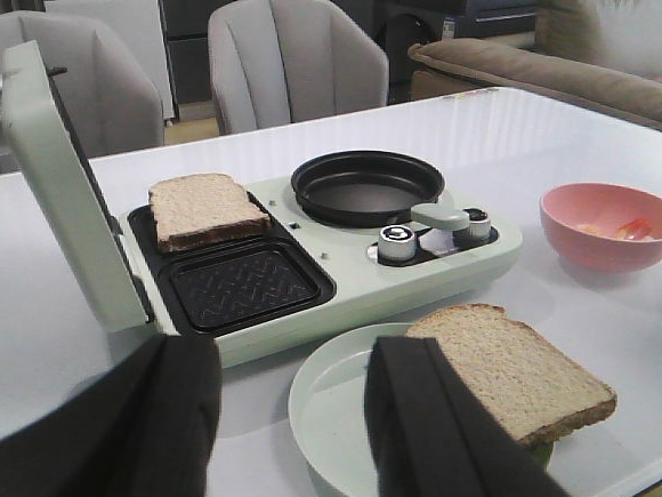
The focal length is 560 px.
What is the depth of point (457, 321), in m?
0.462
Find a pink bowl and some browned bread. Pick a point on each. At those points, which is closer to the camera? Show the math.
Pink bowl: at (576, 208), depth ≈ 62.0 cm
Browned bread: at (537, 391), depth ≈ 39.6 cm
Comparison: 39.6 < 62.0
Closer to the camera: browned bread
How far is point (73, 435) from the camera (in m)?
0.078
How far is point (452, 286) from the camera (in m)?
0.500
